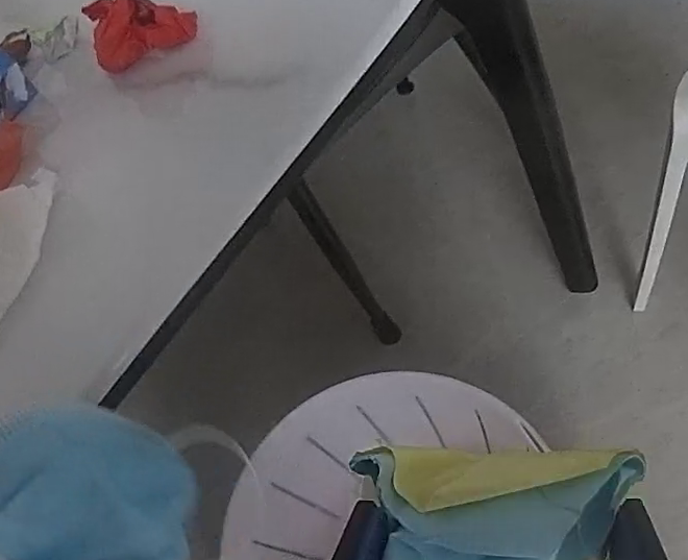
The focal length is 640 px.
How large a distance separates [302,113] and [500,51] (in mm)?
413

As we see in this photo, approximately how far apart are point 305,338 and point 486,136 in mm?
527

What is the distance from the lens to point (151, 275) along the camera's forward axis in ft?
0.863

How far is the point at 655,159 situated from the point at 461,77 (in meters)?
0.479

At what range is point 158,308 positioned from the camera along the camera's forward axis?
25.4 centimetres

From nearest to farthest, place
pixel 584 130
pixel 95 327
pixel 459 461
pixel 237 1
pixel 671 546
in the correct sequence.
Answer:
pixel 459 461 → pixel 95 327 → pixel 237 1 → pixel 671 546 → pixel 584 130

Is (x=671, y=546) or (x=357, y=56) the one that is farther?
(x=671, y=546)

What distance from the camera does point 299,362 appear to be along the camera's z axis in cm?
111.9

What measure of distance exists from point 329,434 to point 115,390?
0.263 metres

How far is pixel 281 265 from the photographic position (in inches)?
49.16

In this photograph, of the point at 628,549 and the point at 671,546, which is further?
the point at 671,546

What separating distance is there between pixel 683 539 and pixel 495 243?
58.5 centimetres

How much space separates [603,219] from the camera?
3.407 ft

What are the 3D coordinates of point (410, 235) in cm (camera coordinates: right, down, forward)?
(12.0, -8.2, 117.3)

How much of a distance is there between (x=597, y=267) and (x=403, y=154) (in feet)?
1.558

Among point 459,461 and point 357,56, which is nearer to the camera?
point 459,461

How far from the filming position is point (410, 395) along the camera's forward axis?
1.519 ft

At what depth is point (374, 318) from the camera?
1036 millimetres

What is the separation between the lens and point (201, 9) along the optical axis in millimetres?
376

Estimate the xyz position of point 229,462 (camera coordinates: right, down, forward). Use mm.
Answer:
(-205, 304, 1067)

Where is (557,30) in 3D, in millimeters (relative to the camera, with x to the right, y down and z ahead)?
(454, -581, 1335)

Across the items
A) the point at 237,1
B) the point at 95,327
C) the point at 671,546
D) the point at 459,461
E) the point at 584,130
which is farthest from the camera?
the point at 584,130

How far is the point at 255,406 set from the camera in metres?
1.109
